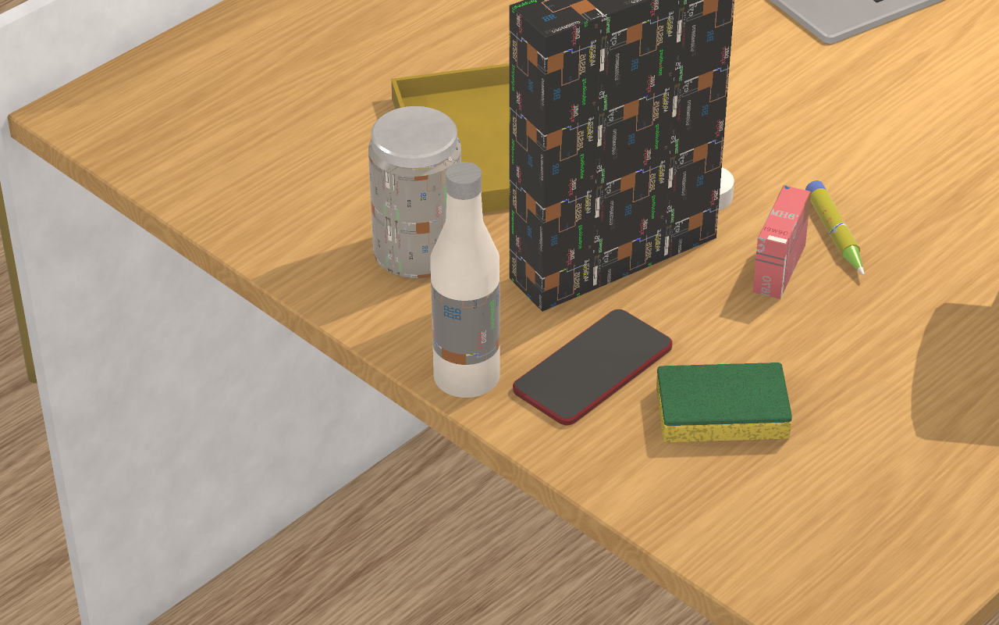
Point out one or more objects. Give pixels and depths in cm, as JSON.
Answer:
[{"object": "marker", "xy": [835, 224], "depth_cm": 222.9}, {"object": "sponge", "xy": [723, 402], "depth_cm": 203.0}]

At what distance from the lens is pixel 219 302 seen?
2.80 meters

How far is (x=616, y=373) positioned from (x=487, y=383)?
118 millimetres

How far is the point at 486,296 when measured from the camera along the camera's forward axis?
2.00 m

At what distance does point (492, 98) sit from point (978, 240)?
0.52 meters

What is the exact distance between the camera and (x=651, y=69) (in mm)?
2053

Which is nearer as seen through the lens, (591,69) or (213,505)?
(591,69)

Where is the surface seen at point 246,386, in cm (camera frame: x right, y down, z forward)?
(-31.8, 9.3, 291.4)

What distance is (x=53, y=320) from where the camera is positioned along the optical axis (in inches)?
102.12

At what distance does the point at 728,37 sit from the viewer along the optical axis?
82.08 inches

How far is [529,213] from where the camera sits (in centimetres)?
210.8

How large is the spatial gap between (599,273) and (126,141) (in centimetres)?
52.7

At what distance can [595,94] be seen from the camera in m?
2.03

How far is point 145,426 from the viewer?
9.200 feet

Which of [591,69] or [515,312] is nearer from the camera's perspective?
[591,69]

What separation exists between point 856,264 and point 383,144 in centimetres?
46.3

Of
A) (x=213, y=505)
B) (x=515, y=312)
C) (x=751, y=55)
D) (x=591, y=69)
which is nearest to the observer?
(x=591, y=69)

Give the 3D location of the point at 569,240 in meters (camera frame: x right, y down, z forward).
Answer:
(0.064, -0.066, 2.124)
